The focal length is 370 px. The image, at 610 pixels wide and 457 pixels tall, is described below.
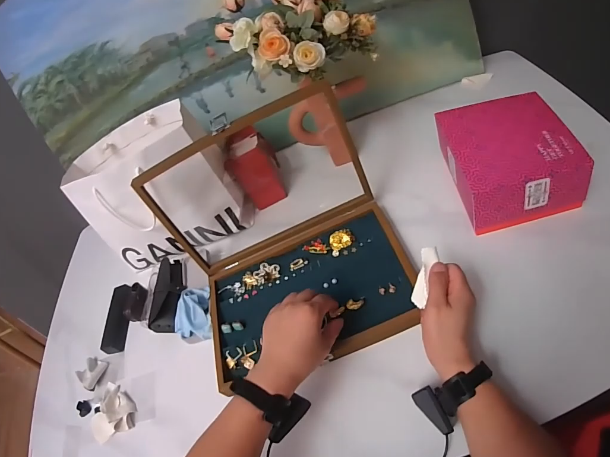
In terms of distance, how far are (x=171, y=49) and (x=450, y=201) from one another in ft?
2.368

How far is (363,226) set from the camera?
0.651 meters

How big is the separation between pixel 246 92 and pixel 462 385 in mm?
786

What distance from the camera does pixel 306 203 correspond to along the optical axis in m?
0.766

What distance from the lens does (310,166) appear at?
0.861 metres

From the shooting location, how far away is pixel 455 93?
0.836 metres

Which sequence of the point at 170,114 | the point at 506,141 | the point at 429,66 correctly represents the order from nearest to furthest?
the point at 506,141, the point at 170,114, the point at 429,66

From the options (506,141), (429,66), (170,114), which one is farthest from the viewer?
(429,66)

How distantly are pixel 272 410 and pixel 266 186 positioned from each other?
0.525 m

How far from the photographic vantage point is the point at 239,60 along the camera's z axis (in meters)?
0.799

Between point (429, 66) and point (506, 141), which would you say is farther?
point (429, 66)

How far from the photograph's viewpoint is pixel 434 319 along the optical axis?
0.404m

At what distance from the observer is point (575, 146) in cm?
46.1

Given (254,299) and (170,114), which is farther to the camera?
(170,114)

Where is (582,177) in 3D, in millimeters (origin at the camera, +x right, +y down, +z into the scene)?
(437, -87, 449)

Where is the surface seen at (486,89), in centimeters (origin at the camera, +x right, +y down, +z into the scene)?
(46.6, -36.8, 81.0)

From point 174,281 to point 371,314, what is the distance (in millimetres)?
433

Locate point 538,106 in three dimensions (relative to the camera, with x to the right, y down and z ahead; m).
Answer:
(0.427, -0.233, 0.545)

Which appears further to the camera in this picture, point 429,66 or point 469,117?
point 429,66

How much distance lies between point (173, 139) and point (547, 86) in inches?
34.91

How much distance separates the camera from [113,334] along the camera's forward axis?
0.729 metres

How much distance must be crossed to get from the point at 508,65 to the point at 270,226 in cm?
80.6

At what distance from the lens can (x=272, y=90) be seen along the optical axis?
2.811 ft
